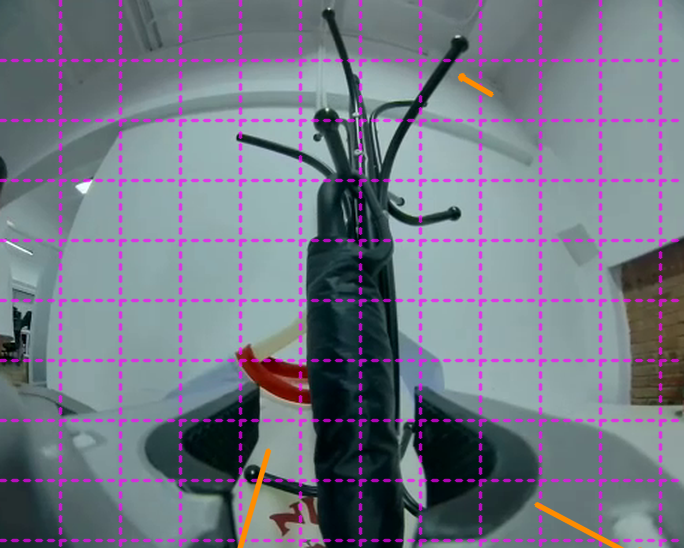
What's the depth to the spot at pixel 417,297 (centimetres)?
58.4 cm

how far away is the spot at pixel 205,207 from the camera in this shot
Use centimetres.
57.0 cm

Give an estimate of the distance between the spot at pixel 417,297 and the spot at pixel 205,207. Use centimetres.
71.2 cm

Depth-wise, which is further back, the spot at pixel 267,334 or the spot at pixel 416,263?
The spot at pixel 416,263

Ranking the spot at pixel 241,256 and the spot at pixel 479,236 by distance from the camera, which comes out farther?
The spot at pixel 479,236

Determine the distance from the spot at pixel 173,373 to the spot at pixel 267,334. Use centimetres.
28.2 cm

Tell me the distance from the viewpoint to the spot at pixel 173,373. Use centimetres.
41.3 cm

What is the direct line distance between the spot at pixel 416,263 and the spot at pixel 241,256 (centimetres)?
51.6 cm

